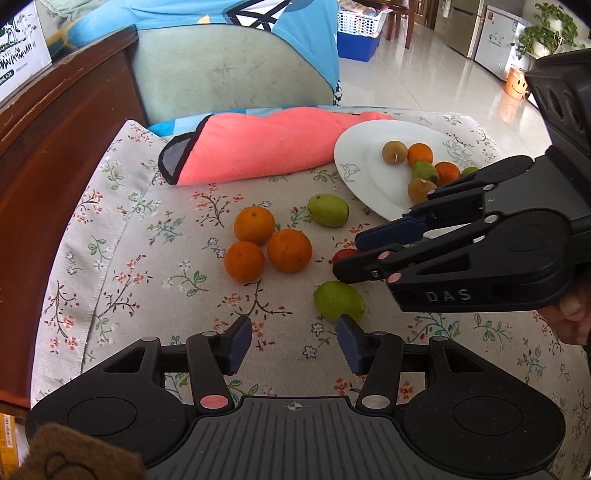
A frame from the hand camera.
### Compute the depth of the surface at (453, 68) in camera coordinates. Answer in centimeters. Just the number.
159.7

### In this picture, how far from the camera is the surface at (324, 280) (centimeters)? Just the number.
21.2

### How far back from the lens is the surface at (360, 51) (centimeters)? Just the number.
133.4

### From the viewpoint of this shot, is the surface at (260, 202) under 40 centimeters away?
Yes

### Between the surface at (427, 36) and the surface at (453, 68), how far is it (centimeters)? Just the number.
143.4

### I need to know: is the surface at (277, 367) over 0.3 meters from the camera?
No

